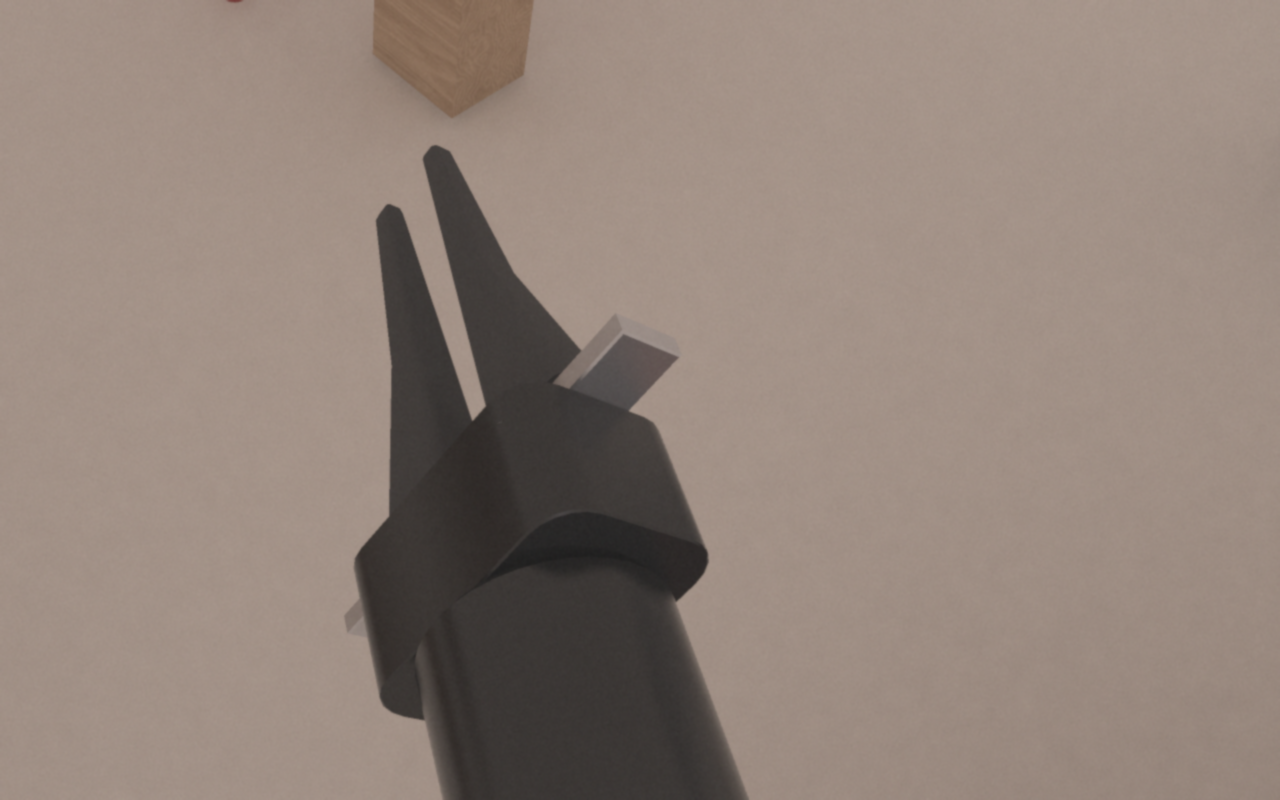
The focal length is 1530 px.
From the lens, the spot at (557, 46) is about 1.7m away.
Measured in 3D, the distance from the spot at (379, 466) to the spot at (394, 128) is 0.4m.
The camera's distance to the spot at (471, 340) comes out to 0.3m.
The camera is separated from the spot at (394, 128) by 1.6m.
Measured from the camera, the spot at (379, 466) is 1.4m away.
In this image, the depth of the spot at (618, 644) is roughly 0.3m.
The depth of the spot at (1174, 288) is 1.7m.
